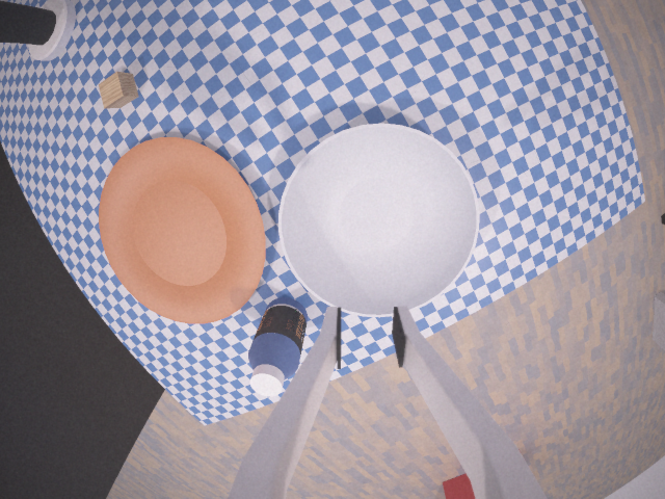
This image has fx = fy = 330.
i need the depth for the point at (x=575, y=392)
124.2 centimeters

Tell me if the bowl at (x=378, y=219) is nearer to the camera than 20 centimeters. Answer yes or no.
No

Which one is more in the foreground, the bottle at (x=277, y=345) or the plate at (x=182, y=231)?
The bottle

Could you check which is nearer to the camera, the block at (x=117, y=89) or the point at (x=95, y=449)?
The block at (x=117, y=89)

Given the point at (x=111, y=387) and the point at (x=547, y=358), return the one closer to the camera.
The point at (x=111, y=387)

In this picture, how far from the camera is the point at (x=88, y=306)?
65.3 centimeters

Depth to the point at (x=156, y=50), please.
27.6 centimeters

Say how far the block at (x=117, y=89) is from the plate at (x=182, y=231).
17.7 centimeters

